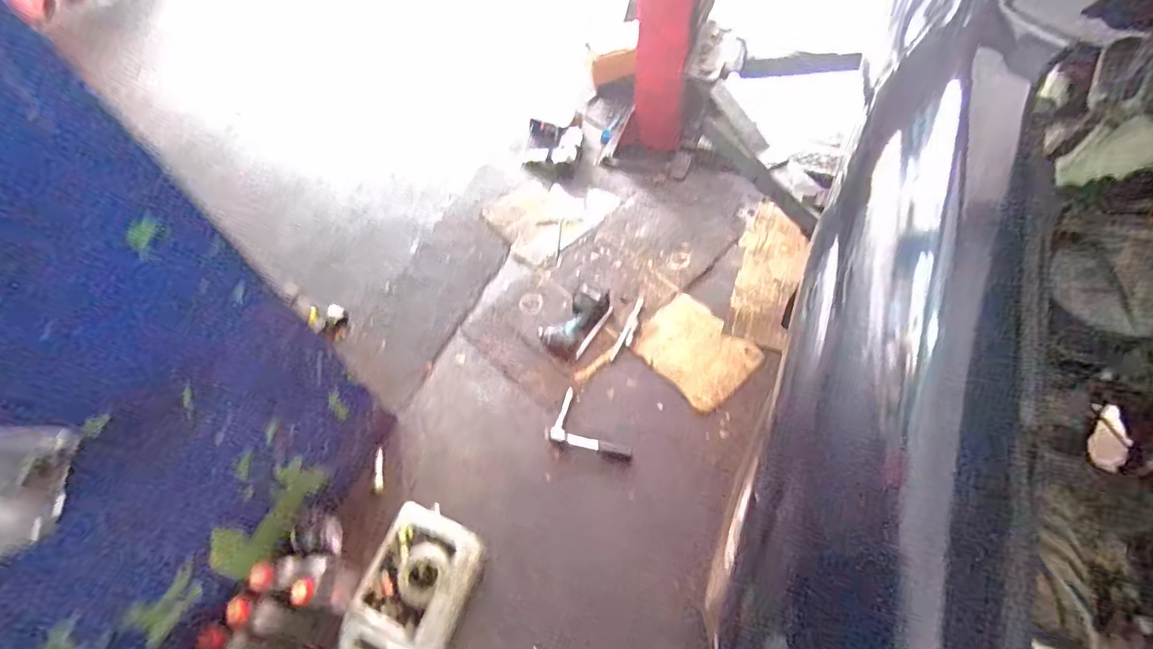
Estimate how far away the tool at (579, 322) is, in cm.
177.5
